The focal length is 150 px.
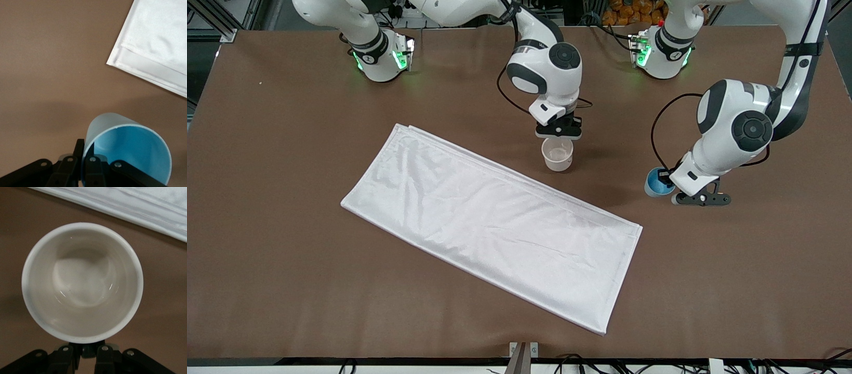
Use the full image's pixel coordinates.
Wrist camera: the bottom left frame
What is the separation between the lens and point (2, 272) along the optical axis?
0.796 ft

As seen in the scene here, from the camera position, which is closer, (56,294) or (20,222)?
(56,294)

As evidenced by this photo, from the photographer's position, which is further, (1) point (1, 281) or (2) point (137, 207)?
(1) point (1, 281)

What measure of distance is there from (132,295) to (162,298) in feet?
0.361

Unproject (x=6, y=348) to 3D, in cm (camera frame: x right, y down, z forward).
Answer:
(-14.6, 11.5, 25.7)

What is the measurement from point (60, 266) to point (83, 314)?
6.9 centimetres

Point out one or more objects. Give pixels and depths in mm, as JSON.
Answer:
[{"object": "mug", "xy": [83, 282], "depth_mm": 203}]

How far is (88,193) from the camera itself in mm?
217

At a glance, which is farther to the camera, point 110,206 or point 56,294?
point 110,206

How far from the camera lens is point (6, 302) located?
0.812ft

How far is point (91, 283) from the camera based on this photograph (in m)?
0.203

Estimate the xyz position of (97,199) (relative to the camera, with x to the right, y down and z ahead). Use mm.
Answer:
(5, -117, 216)

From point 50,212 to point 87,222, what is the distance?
0.057 meters

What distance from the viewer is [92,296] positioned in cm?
20.2

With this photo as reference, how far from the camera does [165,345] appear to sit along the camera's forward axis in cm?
23.5

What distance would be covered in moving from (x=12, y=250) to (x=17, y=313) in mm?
101

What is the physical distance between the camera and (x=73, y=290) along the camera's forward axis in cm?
20.2

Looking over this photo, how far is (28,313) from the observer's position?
0.247 meters
